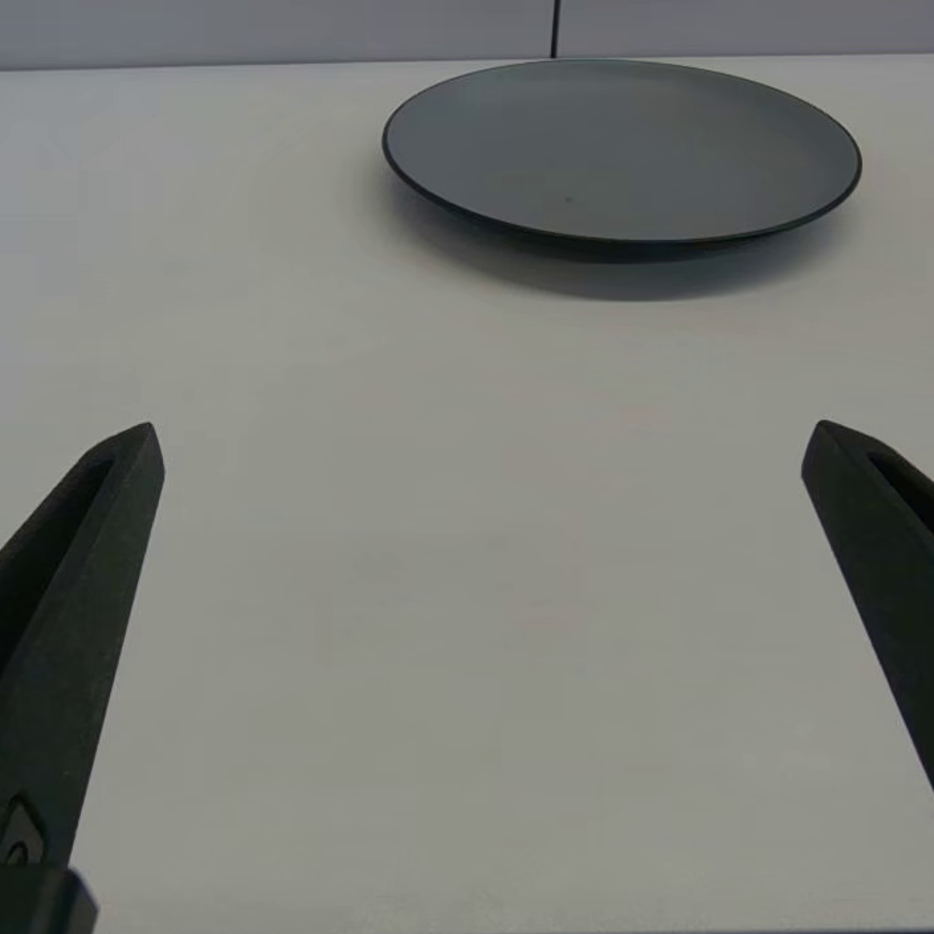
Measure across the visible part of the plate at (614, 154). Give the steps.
Actual size: about 22.3 cm
Edge pixels: (383, 141), (860, 167)
Apparent size = sqrt((860 - 383)^2 + (167 - 141)^2) = 478 px
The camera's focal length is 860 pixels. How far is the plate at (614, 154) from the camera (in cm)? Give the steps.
Depth = focal length * actual size / apparent size = 860 * 22.3 / 478 = 40.1 cm
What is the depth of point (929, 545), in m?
0.092
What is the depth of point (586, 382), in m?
0.306
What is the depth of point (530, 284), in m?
0.359
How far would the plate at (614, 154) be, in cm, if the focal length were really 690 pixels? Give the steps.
Depth = focal length * actual size / apparent size = 690 * 22.3 / 478 = 32.2 cm
